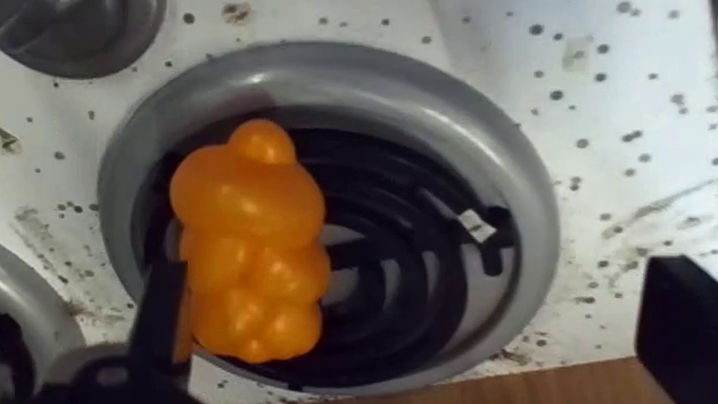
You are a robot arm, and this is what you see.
<question>Find the distance between point 178,112 and the camera.</question>
<answer>~213mm.</answer>
<question>What distance is point 166,182 from the camera at?</question>
<answer>~226mm.</answer>
<question>In this picture, how far from the camera is point 412,133?</question>
<answer>~209mm.</answer>
<question>How much is the distance from point 211,171 to point 471,175?</question>
<answer>~67mm.</answer>
<question>Going by depth from the camera, is point 534,213 the nearer one relative to point 211,171?</question>
<answer>No.</answer>
<question>Depth of point 73,15 from the viewer?</question>
<answer>~200mm.</answer>
<question>what depth is point 471,175 at</question>
<answer>~214mm.</answer>
